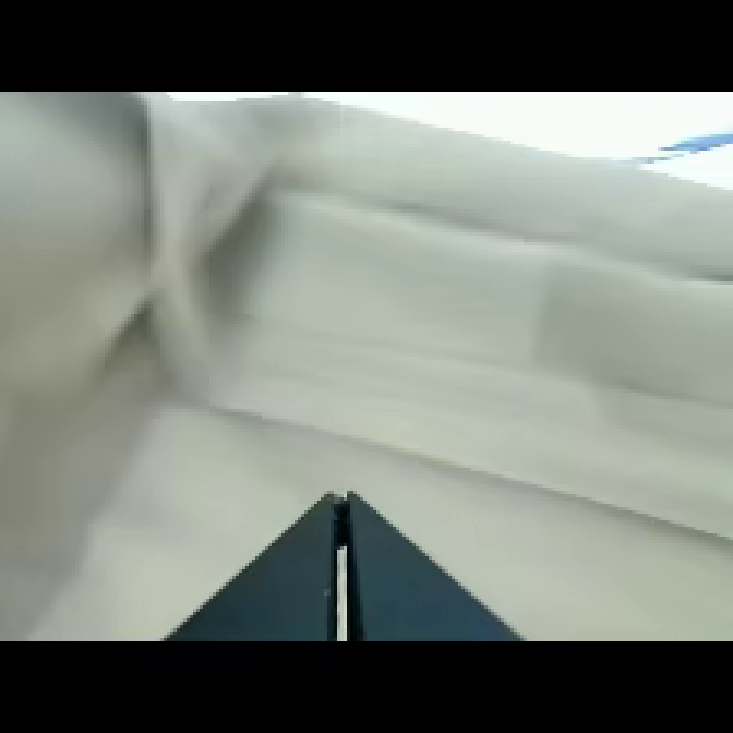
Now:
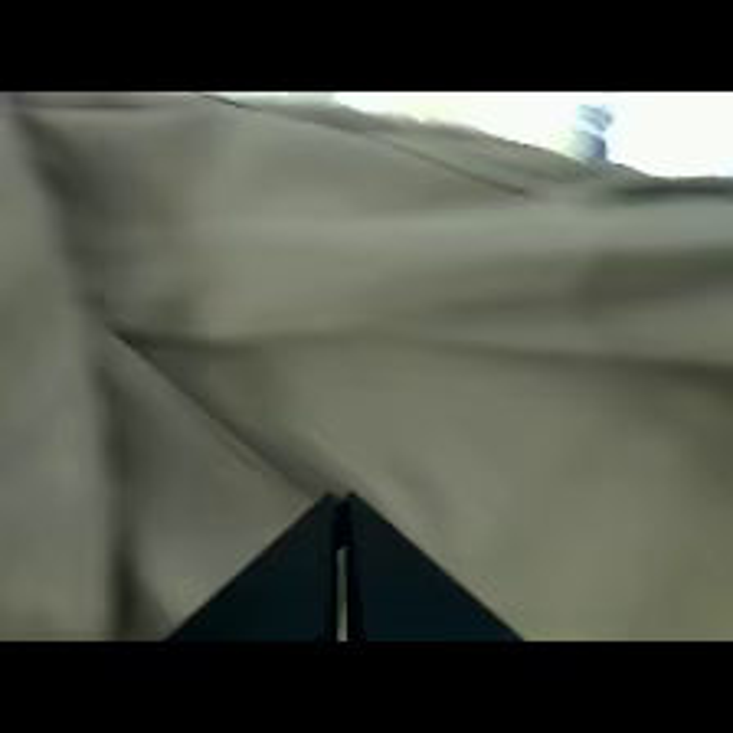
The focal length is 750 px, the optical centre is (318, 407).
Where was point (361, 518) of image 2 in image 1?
on the gripper
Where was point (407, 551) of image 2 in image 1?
on the gripper
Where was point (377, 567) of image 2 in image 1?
on the gripper
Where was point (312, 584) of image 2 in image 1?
on the gripper
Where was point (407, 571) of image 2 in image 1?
on the gripper
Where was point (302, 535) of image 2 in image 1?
on the gripper
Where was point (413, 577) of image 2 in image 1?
on the gripper
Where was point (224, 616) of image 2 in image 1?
on the gripper
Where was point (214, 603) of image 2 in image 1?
on the gripper
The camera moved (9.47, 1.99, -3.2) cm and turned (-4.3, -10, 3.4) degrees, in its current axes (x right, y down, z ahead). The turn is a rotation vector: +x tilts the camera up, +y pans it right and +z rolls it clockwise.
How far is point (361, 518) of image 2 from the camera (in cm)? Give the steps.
In image 1: it moves with the camera, so can't triangulate
Estimated depth ≈ 14.9 cm
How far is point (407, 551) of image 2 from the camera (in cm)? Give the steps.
In image 1: it moves with the camera, so can't triangulate
Estimated depth ≈ 13.2 cm
